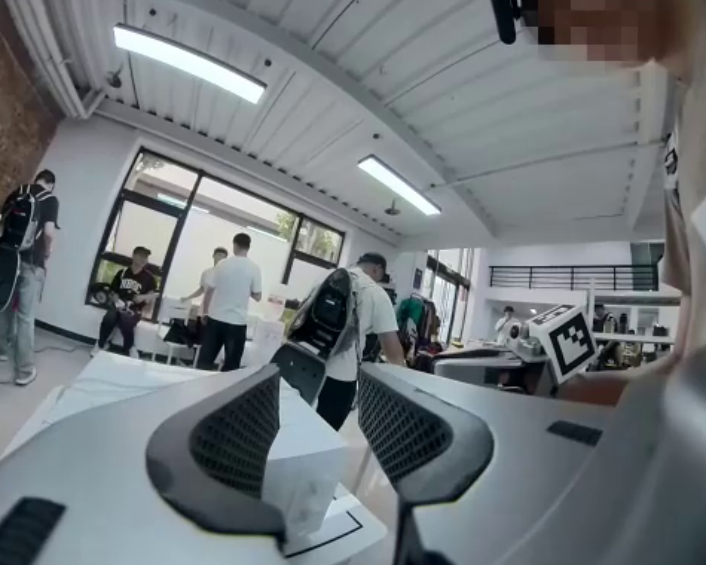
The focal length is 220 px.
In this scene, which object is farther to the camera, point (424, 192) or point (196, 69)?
point (424, 192)

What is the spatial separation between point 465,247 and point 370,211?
1764mm

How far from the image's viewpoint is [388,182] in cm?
212.5

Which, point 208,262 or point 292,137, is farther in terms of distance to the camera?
point 208,262

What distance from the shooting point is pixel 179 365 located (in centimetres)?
226.5

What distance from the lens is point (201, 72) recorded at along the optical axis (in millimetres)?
929

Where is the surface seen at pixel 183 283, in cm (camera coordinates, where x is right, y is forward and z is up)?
(-230.3, 259.1, -6.4)

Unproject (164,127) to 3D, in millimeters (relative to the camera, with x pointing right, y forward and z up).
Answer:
(-2343, 1833, 1907)

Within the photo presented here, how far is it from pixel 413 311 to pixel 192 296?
13.123ft

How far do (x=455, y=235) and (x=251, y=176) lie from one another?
3.497 meters

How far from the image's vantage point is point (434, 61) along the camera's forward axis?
3.531ft

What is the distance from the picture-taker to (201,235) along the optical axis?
2688mm

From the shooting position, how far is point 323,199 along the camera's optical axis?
343.7 centimetres

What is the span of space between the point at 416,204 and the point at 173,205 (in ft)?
10.463

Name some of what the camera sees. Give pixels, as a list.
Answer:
- microwave [308,480]

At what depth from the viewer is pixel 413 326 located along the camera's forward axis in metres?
4.659

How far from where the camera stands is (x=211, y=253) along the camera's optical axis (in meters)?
2.809

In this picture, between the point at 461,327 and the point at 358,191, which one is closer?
the point at 358,191
